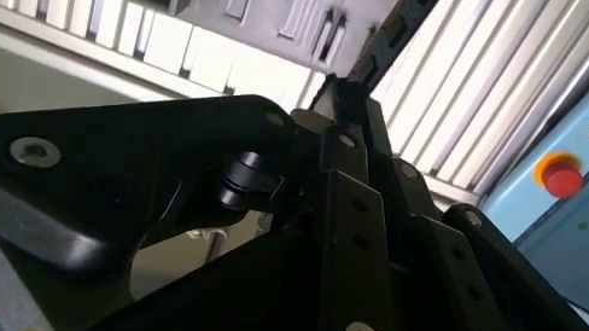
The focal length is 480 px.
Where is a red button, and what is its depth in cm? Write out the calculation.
Location: (563, 181)
Endpoints: (550, 164), (574, 194)
Size in the image = √((574 - 550)² + (194 - 164)²) = 38 px
Actual size ≈ 3.1 cm
Distance from the camera = focal length · actual size / size in the image = 480 · 3.1 / 38 = 39.2 cm
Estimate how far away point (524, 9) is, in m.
0.367
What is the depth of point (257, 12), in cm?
36.5
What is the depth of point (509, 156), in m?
0.430
